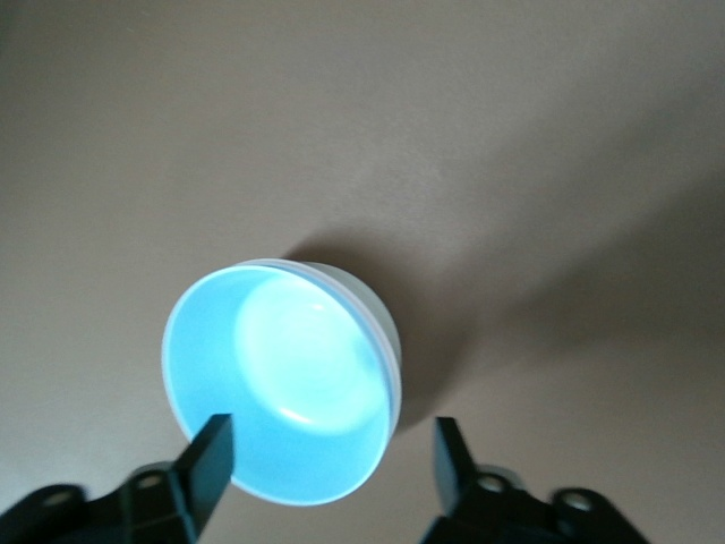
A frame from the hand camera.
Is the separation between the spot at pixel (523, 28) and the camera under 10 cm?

Nope

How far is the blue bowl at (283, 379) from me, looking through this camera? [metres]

Estimated at 0.249 m.

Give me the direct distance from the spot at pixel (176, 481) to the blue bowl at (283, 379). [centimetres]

Around 13.6 cm, point to point.

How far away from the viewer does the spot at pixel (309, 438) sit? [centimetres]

Around 24.0 cm.

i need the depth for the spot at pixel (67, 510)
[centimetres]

9.9 cm.

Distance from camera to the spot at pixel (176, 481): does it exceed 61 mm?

Yep

